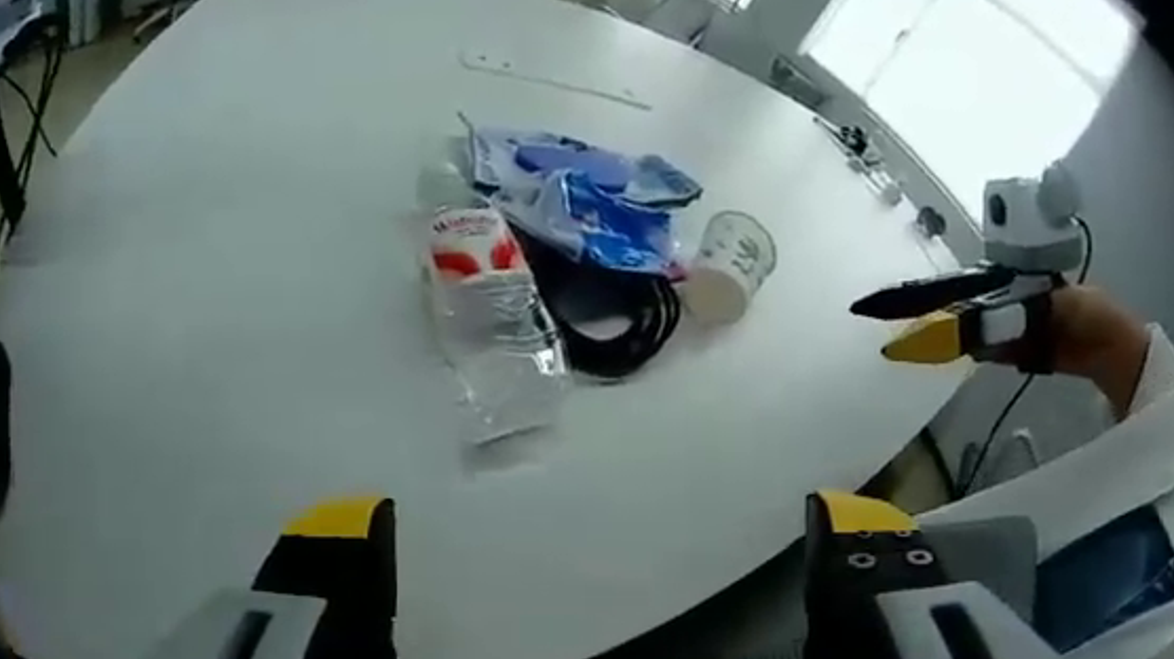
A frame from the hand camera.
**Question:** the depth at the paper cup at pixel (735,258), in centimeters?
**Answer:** The camera is 33.0 cm from the paper cup at pixel (735,258).

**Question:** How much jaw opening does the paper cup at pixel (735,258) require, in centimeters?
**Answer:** roughly 5.4 cm

